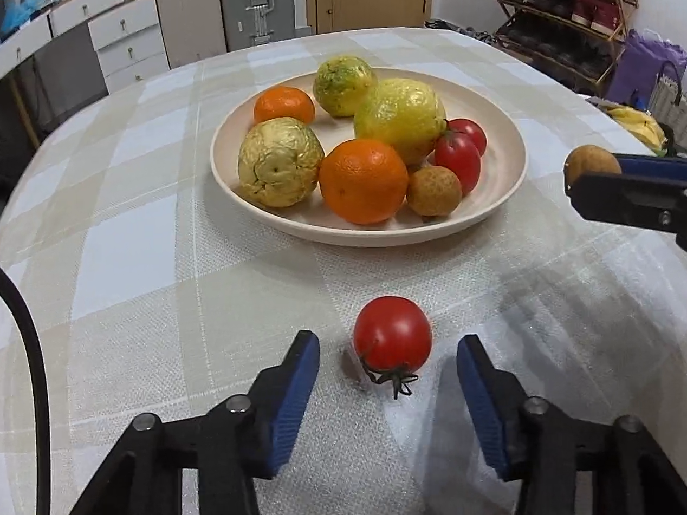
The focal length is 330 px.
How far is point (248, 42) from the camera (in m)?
1.476
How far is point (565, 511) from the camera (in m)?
0.042
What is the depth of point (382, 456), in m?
0.120
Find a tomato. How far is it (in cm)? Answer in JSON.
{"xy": [392, 333], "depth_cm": 12.0}
